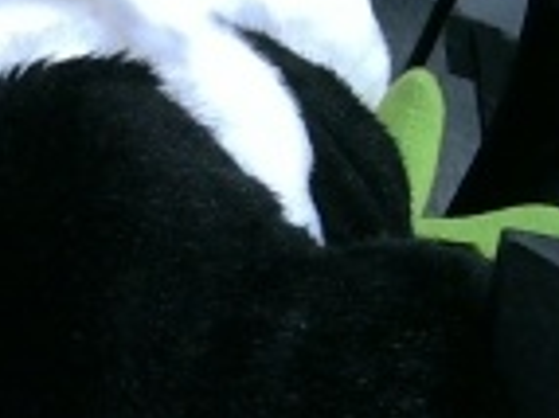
Query: How far into the scene is the spot at pixel (396, 283), counting from the camera?
Result: About 0.097 meters.
Query: What is the distance between the camera and the spot at pixel (345, 259)?
Result: About 0.110 meters.
Query: how far away is the spot at pixel (279, 380) from the camera in this shot
Result: About 0.108 meters.
Query: I want to know how far the spot at pixel (478, 33) is from the camera.
Result: About 1.616 meters.
Query: Could you estimate how far the spot at pixel (64, 220) is from the camera?
Result: About 0.112 meters.
Query: What's the distance to the spot at pixel (502, 337) from the camera position?
Result: About 0.097 meters.
